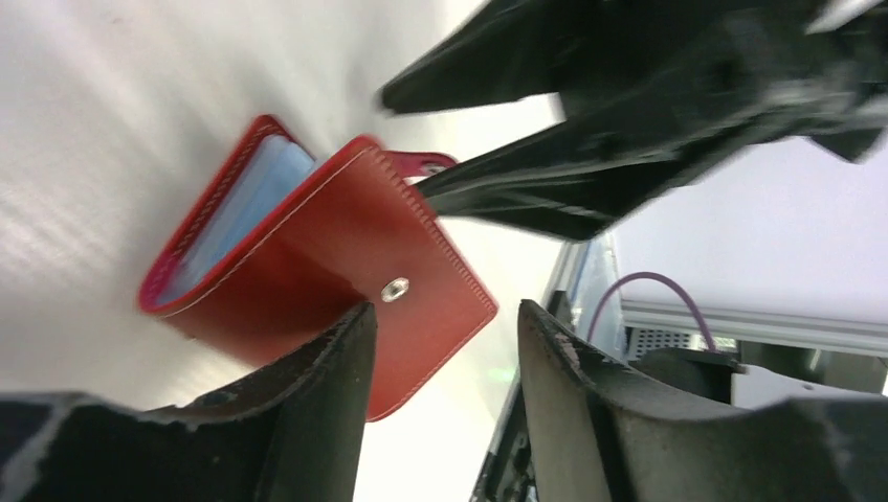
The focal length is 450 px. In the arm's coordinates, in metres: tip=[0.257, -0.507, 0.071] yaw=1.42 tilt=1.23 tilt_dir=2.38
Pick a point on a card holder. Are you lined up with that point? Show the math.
Card holder: pixel (347, 246)
Going straight down, the gripper lands at: (415, 306)
Gap right in the picture ~ -0.029 m
Gap up in the picture ~ 0.021 m
Picture right, in the arm's axes = (cos(yaw), sin(yaw)) = (cos(1.42), sin(1.42)) = (0.150, 0.989)
Picture up, in the arm's axes = (-sin(yaw), cos(yaw)) = (-0.989, 0.150)
Move = gap right * picture right + gap up * picture up = -0.029 * (0.150, 0.989) + 0.021 * (-0.989, 0.150) = (-0.025, -0.026) m
New position = tip + move = (0.257, -0.507) + (-0.025, -0.026) = (0.232, -0.533) m
Distance to move = sqrt((-0.025)**2 + (-0.026)**2) = 0.036 m
Lined up (within 0.02 m)? 0.036 >= 0.02, so no
